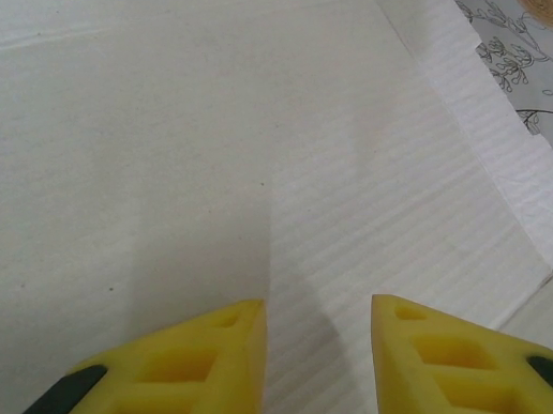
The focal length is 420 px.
### to reach the paper box at (177, 175) do the jaws go right? Return a boolean.
false

### Advance the TCP 1 centimetre along its approach direction: would it remain short of the paper box at (177, 175)? Return a boolean.
true

### Need the vertical delta between the gripper's pointing axis and the paper box at (177, 175) in tool coordinates.
2.2 centimetres up in the wrist view.

